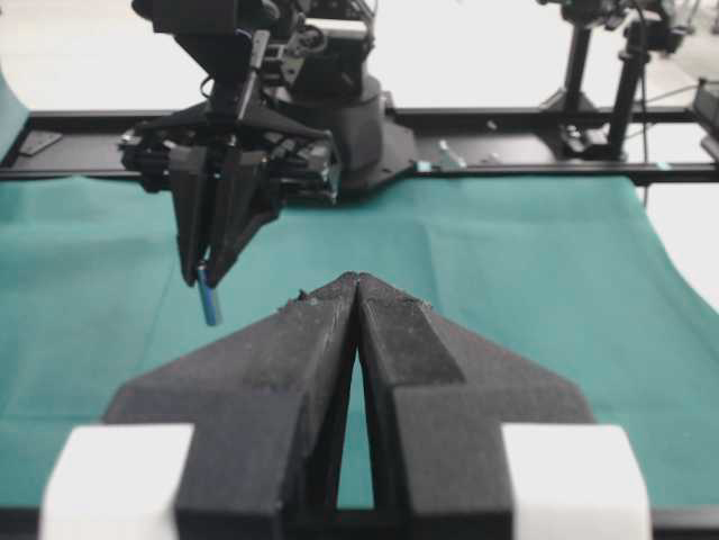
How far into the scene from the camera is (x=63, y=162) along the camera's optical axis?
735mm

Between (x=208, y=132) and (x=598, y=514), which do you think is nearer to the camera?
(x=598, y=514)

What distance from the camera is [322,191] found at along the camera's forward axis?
43.2 cm

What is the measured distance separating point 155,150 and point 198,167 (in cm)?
6.2

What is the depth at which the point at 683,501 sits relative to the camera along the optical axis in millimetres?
407

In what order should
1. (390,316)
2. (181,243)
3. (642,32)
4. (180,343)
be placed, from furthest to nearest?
(642,32)
(180,343)
(181,243)
(390,316)

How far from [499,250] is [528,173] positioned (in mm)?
142

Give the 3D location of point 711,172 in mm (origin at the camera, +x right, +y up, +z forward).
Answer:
(373, 95, 727)

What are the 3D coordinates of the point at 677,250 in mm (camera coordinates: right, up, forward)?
(287, 13, 617)

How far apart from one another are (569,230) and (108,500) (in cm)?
61.9

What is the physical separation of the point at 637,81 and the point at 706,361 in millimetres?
364

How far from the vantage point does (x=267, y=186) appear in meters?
0.402

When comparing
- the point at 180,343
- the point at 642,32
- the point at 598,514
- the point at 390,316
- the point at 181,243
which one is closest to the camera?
the point at 598,514

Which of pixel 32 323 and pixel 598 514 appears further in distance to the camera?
pixel 32 323

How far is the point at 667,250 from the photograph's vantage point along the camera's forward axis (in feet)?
2.010

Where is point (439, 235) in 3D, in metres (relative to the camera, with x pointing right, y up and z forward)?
(0.082, 0.026, 0.626)

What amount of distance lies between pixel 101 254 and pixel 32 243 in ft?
0.213

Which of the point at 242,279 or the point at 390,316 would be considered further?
the point at 242,279

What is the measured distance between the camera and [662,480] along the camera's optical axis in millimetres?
418

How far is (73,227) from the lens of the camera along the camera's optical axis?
2.066 feet

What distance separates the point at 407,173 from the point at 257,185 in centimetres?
33.7

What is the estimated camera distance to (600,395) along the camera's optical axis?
47.1cm

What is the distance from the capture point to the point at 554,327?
0.524 m
